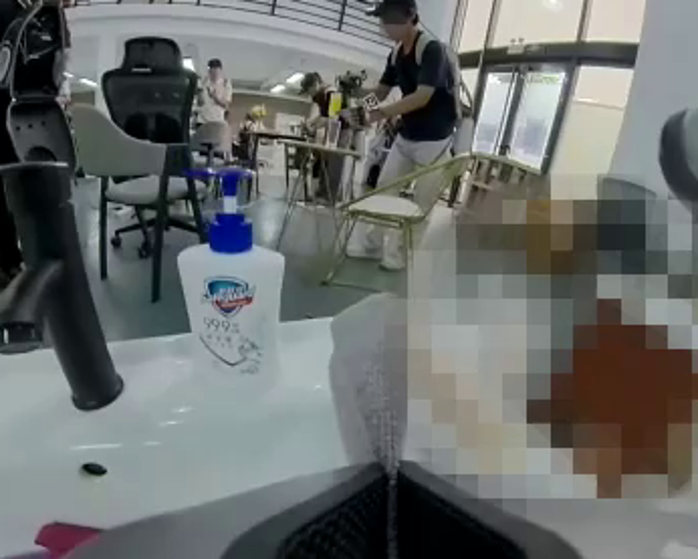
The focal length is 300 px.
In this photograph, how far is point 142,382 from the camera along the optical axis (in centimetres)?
23.3

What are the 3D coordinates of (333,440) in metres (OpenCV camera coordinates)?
(-0.014, 0.125, 0.217)

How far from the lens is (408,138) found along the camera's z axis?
168.0cm

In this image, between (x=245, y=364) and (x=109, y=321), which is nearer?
(x=245, y=364)

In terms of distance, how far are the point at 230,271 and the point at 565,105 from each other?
15.224 feet

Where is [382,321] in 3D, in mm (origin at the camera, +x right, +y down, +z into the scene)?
(14, 17, 123)

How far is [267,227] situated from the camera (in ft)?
7.965

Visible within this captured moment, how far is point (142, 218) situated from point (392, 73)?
5.144ft

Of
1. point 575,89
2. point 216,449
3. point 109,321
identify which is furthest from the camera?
point 575,89

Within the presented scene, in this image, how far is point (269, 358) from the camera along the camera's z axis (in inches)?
9.59

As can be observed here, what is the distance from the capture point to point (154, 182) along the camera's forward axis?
1.259 meters

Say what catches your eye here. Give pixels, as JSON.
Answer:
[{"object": "red towel", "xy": [69, 539]}]

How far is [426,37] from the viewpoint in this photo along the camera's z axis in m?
1.290

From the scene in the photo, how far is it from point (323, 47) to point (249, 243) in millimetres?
6128

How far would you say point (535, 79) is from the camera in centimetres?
345.6

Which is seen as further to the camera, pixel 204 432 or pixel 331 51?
pixel 331 51

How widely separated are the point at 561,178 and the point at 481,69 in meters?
2.385

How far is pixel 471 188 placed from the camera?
9.712 ft
